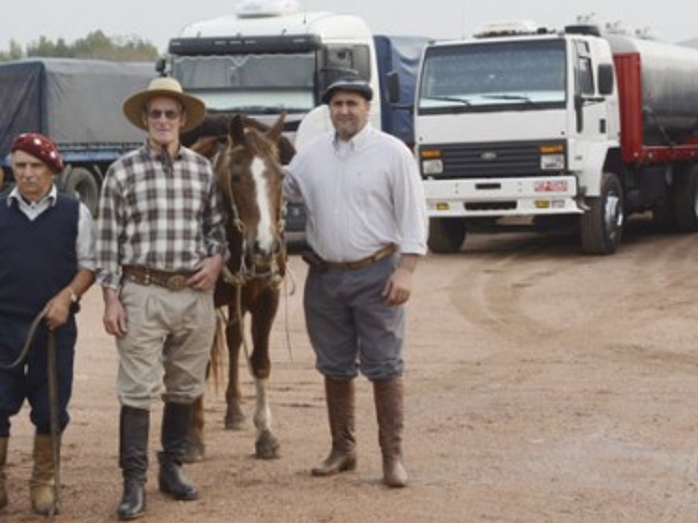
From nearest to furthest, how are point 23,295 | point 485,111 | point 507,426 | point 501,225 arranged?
1. point 23,295
2. point 507,426
3. point 485,111
4. point 501,225

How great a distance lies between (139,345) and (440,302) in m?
9.74

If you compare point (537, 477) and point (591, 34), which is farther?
point (591, 34)

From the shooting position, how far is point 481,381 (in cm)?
1208

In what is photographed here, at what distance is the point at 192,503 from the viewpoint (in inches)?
317

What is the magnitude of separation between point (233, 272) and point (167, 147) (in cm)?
152

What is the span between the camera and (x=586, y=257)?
2166cm

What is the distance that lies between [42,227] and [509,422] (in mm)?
3706

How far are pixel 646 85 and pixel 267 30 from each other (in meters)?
5.79

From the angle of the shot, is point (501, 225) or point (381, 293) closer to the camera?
point (381, 293)

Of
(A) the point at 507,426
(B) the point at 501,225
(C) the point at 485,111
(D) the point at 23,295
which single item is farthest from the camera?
(B) the point at 501,225

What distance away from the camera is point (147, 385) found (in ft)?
25.4

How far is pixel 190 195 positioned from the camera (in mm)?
7752

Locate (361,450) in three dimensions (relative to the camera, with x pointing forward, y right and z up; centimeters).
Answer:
(933, 7, -105)

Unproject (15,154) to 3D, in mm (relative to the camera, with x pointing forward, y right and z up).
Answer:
(7576, -1495, 480)

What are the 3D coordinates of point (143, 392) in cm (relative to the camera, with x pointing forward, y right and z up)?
(773, -94, -60)

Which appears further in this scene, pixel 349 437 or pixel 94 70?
pixel 94 70

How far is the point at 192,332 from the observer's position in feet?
25.9

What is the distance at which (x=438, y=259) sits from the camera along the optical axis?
21.9 meters

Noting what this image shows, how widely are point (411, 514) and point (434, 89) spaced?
14137mm

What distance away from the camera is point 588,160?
69.0 ft

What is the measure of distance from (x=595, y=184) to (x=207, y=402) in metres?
10.8

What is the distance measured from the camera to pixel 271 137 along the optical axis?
876 cm
